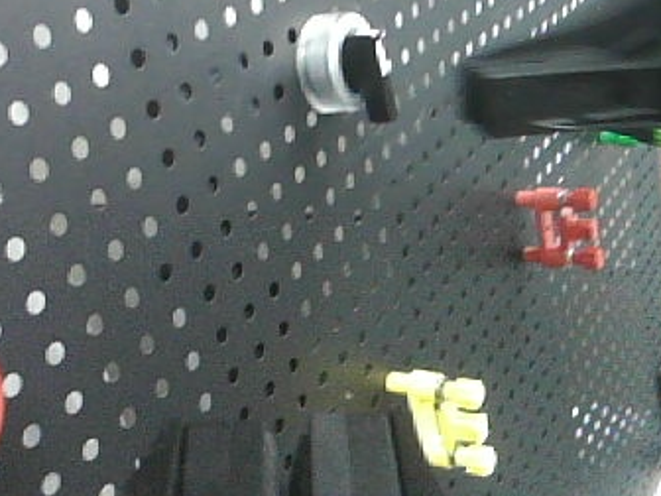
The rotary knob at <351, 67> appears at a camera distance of 0.353 m.
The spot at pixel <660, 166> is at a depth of 0.768 m.
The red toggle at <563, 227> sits 0.532 m from the camera.
